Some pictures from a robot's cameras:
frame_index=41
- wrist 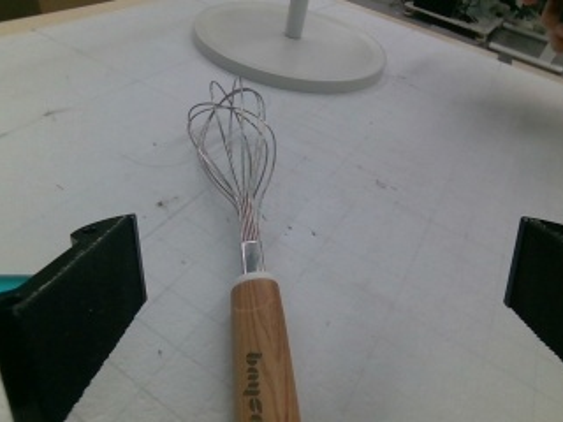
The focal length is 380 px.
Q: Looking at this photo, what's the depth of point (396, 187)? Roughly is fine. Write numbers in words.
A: two hundred seventy millimetres
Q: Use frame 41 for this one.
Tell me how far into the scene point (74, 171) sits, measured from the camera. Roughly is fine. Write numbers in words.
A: two hundred twenty-nine millimetres
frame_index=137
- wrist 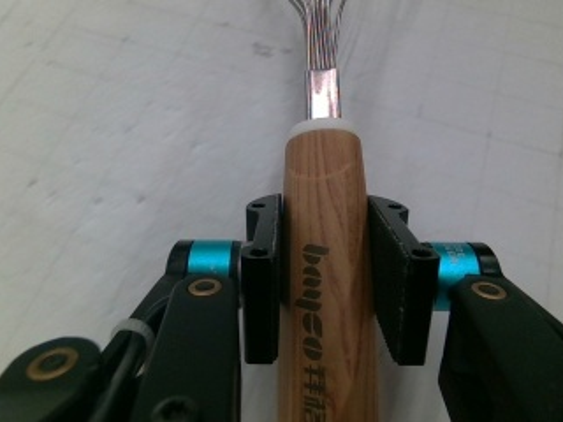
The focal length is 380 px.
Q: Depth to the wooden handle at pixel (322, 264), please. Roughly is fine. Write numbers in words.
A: seventy-nine millimetres
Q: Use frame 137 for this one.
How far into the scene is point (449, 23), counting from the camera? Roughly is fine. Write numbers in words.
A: one hundred fifty-one millimetres
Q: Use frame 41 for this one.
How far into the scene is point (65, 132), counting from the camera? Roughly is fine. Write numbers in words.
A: two hundred fifty-four millimetres
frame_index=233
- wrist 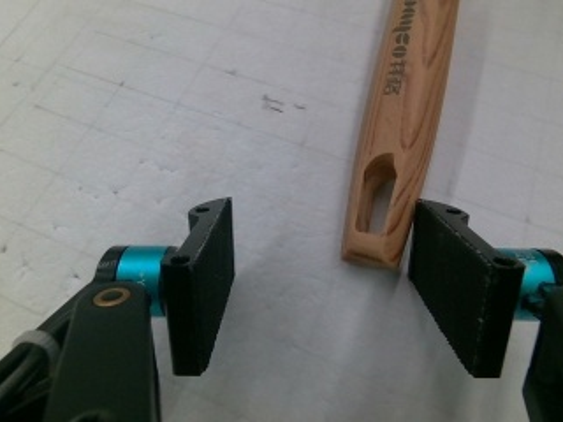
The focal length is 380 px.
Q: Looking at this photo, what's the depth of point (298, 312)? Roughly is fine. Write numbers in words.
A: one hundred six millimetres
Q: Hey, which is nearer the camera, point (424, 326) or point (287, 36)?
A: point (424, 326)
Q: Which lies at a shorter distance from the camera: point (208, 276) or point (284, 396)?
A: point (208, 276)
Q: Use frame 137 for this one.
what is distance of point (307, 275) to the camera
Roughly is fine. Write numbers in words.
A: seventy-nine millimetres
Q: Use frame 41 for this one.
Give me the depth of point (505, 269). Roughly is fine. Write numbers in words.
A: two hundred twenty-nine millimetres
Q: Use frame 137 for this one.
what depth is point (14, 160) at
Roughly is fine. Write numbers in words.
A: one hundred thirty-six millimetres
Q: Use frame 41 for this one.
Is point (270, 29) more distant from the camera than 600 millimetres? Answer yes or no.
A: no
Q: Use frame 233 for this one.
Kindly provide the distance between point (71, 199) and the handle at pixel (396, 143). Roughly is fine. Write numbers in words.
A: one hundred two millimetres
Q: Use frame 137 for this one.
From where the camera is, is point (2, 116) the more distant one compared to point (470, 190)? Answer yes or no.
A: yes
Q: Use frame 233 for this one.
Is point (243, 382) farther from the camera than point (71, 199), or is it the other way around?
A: point (71, 199)
